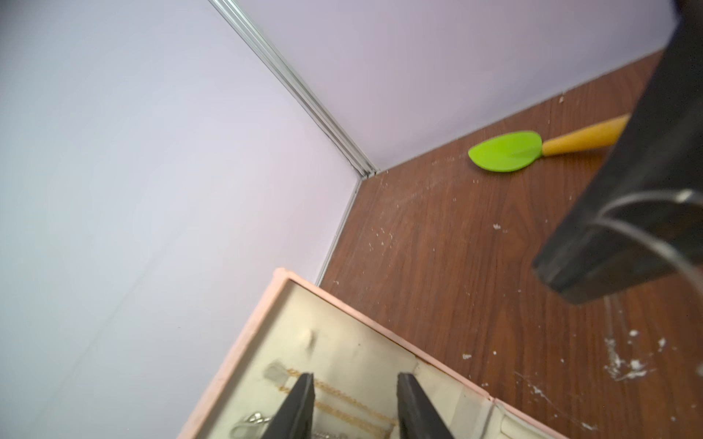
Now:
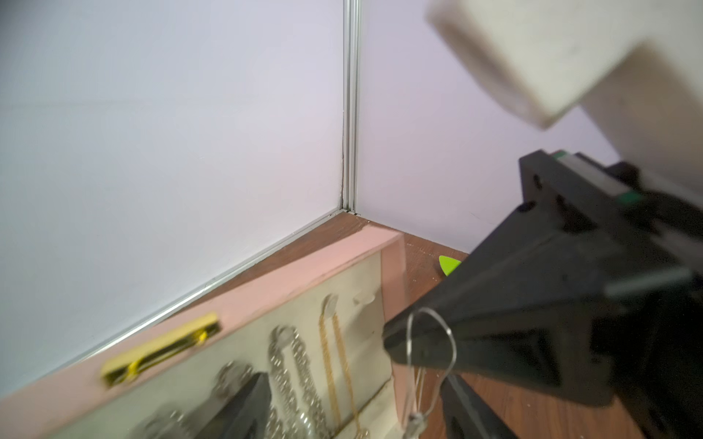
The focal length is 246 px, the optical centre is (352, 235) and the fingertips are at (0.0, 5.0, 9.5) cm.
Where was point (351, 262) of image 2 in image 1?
[258, 328]
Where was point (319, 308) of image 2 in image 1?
[268, 381]
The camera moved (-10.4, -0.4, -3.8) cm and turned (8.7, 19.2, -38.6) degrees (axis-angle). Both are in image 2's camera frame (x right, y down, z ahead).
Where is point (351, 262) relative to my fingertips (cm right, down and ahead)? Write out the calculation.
In image 1: (258, 328)
Lens distortion: small
Corrected for the turn = (258, 328) rotated by (-8.7, -19.2, 38.6) degrees = (71, 261)
Parallax in x = 71 − 351 = -280 px
Pixels from centre = 71 − 352 = -281 px
Depth = (focal length × move right − pixels from centre × move ahead) ÷ parallax = (246 × (-10.4) − (-281) × (-3.8)) ÷ (-280) = (-2558.4 − 1067.8) ÷ (-280) = -3626.2 ÷ (-280) = 13.0 cm
Right of the camera = (x − centre x) × depth ÷ focal length = (351 − 352) × 13.0 ÷ 246 = -0.1 cm
Down from the camera = (y − centre y) × depth ÷ focal length = (262 − 235) × 13.0 ÷ 246 = 1.4 cm
From the fingertips = (right, down, depth) − fingertips = (-0.1, 1.4, 13.0) − (0.0, 5.0, 9.5) = (-0.1, -3.6, 3.5) cm
If I closed now, would that point be between the fingertips? no
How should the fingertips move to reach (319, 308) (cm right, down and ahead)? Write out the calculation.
In image 1: (268, 381)
Lens distortion: small
Corrected for the turn = (268, 381) rotated by (-8.7, -19.2, 38.6) degrees = (20, 330)
Parallax in x = 20 − 319 = -299 px
Pixels from centre = 20 − 352 = -332 px
Depth = (focal length × move right − pixels from centre × move ahead) ÷ parallax = (246 × (-10.4) − (-332) × (-3.8)) ÷ (-299) = (-2558.4 − 1261.6) ÷ (-299) = -3820 ÷ (-299) = 12.8 cm
Right of the camera ≈ -1.7 cm
Down from the camera ≈ 3.6 cm
From the fingertips = (right, down, depth) − fingertips = (-1.7, 3.6, 12.8) − (0.0, 5.0, 9.5) = (-1.7, -1.4, 3.3) cm
If I closed now, would that point be between the fingertips? no
